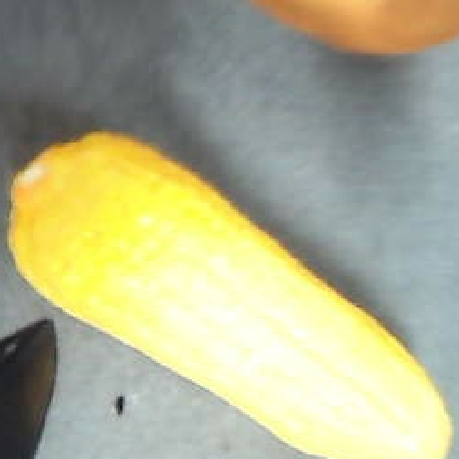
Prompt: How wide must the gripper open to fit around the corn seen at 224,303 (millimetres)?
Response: 38 mm

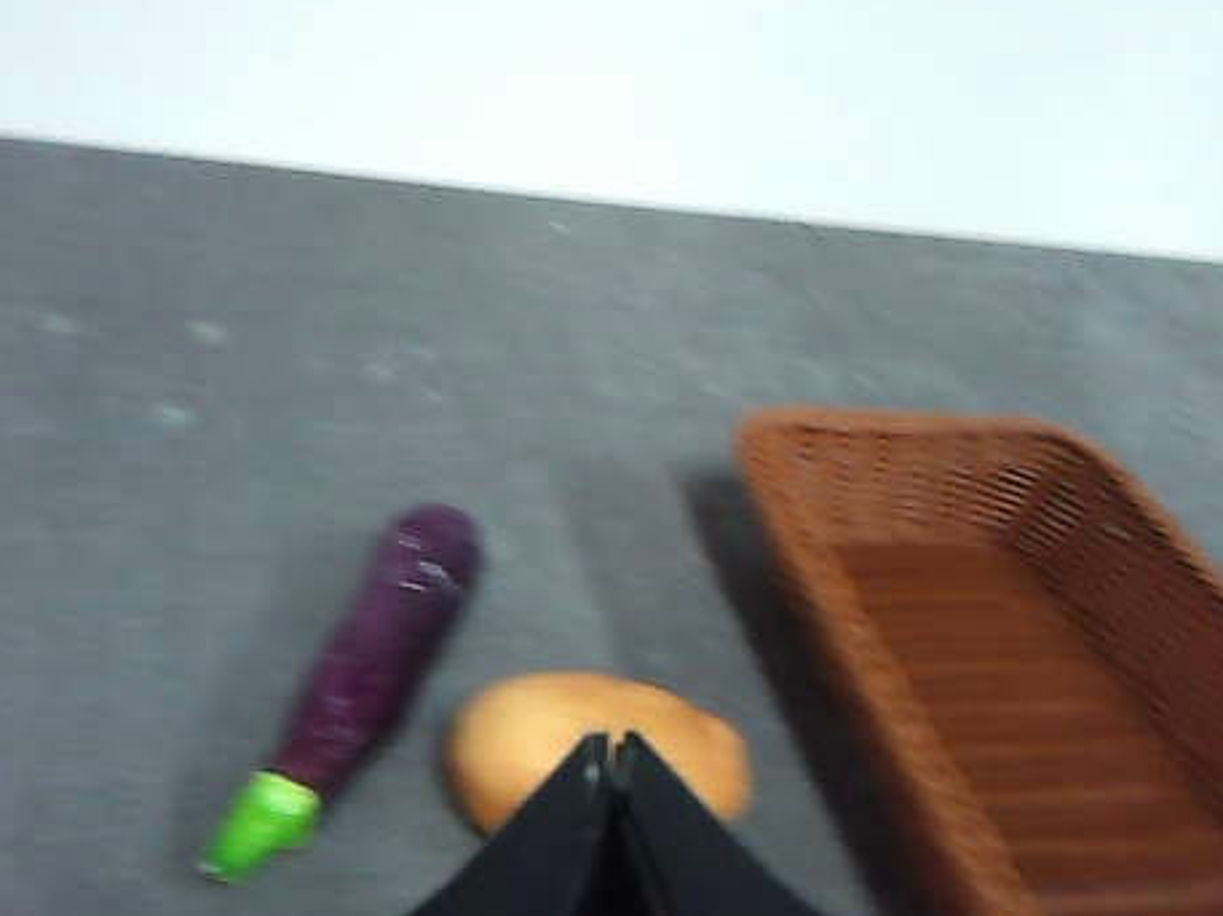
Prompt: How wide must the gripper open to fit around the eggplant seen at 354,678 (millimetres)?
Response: 33 mm

